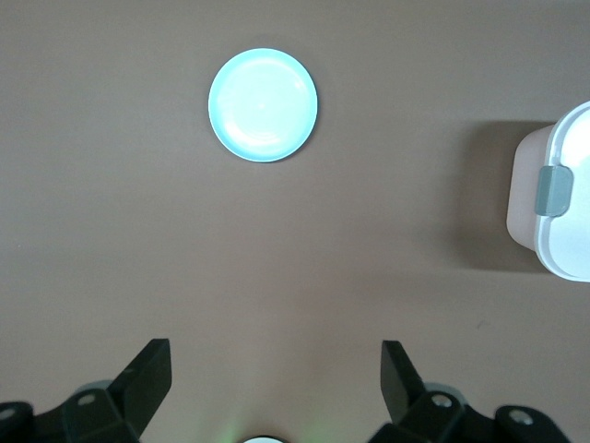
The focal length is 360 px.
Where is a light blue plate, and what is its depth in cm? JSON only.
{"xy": [263, 96], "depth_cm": 60.6}
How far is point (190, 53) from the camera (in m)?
0.610
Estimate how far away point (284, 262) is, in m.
0.652
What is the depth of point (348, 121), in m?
0.610
